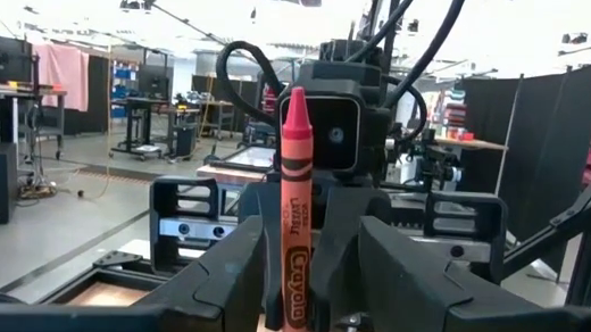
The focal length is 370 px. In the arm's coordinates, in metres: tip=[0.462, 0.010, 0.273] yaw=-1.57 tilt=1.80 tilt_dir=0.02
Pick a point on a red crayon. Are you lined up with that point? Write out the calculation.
Red crayon: pixel (297, 225)
Where the gripper would land if lowered vertically: (309, 290)
Offset right in the image ≈ -0.006 m
Offset up in the image ≈ -0.007 m (measured parallel to the ground, though from here the point appears above the landing spot)
Image right, in the arm's axes = (cos(yaw), sin(yaw)) = (cos(-1.57), sin(-1.57)) = (0.001, -1.000)
Image up, in the arm's axes = (-sin(yaw), cos(yaw)) = (1.000, 0.001)
Move = offset right × image right + offset up × image up = -0.006 × (0.001, -1.000) + (-0.007) × (1.000, 0.001) = (-0.007, 0.006) m
New position = tip + move = (0.462, 0.010) + (-0.007, 0.006) = (0.455, 0.016) m
Distance to move = √((-0.007)² + 0.006²) = 0.009 m
Lined up (within 0.02 m)? 0.009 < 0.02, so yes
